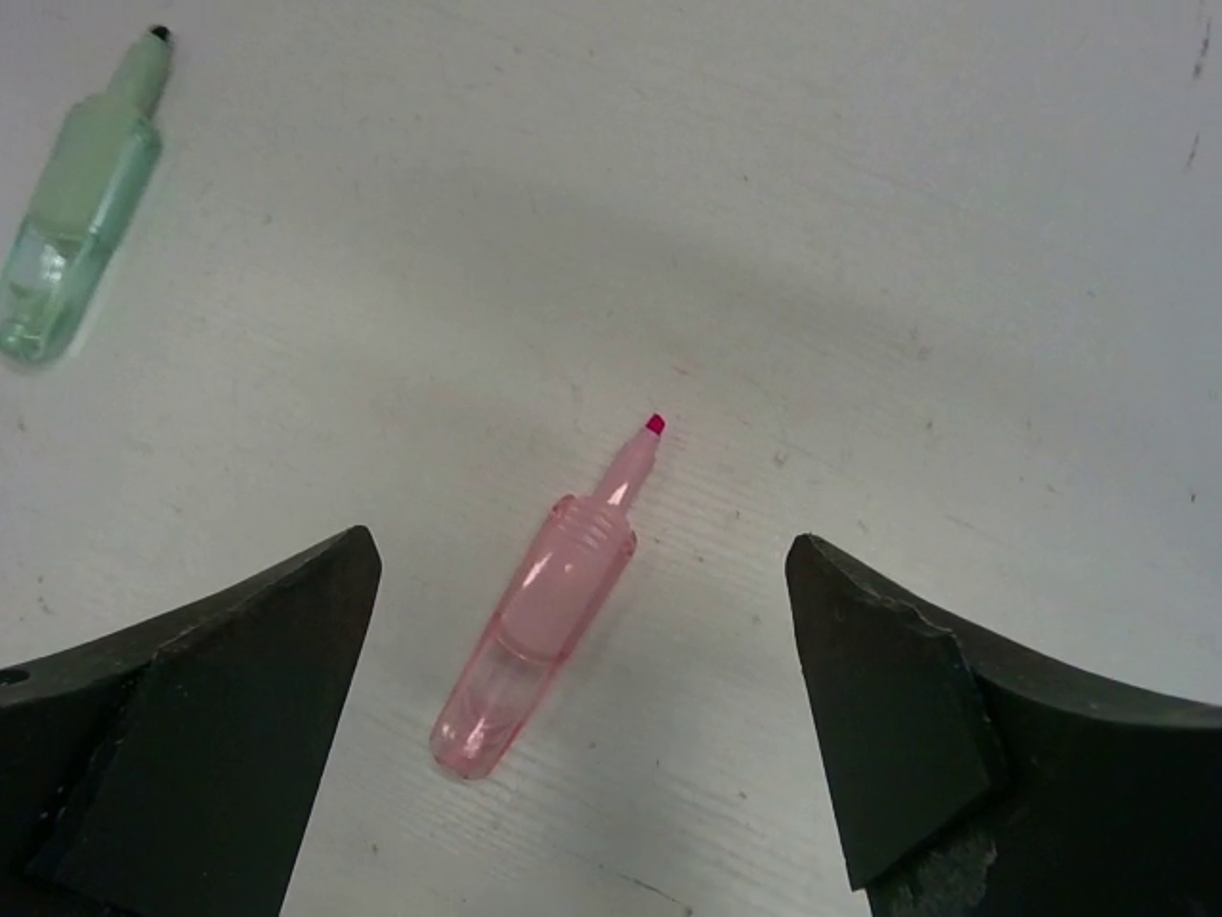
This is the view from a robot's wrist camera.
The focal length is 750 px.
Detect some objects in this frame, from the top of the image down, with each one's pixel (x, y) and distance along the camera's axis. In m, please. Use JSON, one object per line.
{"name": "green highlighter", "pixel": [105, 153], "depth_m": 0.231}
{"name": "pink highlighter", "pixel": [585, 545], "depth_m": 0.212}

